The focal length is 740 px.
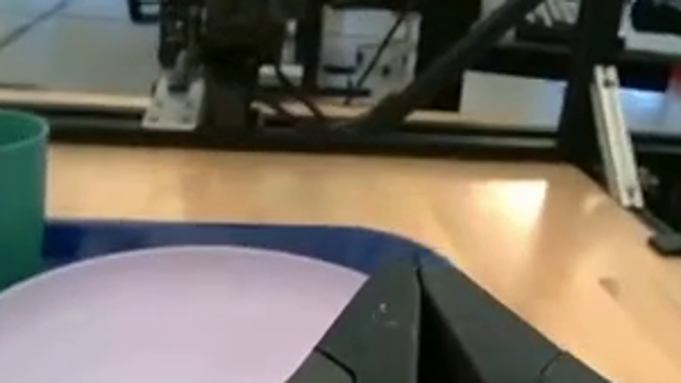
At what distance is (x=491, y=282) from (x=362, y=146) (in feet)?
0.877

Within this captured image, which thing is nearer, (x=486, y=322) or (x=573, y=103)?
(x=486, y=322)

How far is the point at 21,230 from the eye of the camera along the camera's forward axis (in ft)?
1.380

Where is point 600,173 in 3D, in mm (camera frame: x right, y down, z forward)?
(259, -18, 730)

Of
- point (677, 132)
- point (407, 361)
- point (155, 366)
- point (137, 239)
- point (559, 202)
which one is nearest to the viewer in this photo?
point (407, 361)

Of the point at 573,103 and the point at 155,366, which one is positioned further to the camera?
the point at 573,103

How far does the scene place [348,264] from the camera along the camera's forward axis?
0.509 metres

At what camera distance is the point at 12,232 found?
1.360ft

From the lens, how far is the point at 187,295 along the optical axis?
445 millimetres

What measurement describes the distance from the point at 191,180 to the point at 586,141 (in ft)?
1.308

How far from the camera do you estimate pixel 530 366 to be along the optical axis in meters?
0.072

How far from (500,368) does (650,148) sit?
0.776 metres

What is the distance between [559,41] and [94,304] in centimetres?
76.9

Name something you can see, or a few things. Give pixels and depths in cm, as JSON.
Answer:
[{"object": "plate", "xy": [114, 354], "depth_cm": 38.7}, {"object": "table", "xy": [589, 286], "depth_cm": 51.9}]

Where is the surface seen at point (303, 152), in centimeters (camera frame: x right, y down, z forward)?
(-3.7, -3.9, 73.7)

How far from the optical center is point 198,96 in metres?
0.788

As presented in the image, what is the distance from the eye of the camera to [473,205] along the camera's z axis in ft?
2.115

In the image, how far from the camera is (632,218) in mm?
647
